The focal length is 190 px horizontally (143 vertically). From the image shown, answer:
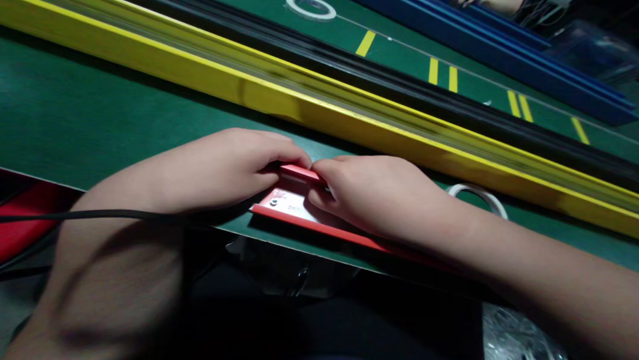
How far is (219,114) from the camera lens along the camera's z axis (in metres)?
0.216

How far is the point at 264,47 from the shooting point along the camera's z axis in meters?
0.230

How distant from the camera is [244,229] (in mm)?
181

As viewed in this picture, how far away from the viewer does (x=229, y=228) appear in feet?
0.587

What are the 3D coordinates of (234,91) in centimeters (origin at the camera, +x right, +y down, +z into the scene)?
(-9.7, -13.4, 20.3)

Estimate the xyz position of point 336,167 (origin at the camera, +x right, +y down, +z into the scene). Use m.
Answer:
(0.014, -0.014, 0.155)

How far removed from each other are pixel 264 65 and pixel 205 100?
0.093 m

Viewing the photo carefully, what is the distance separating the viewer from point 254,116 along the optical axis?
0.227m

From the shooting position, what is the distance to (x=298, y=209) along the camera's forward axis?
0.200 m

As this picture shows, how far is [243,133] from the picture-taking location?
141 mm

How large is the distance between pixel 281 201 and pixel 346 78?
23.4cm

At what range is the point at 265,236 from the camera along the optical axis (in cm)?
18.4

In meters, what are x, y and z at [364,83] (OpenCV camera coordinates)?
(0.062, -0.178, 0.247)

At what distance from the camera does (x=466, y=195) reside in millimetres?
305
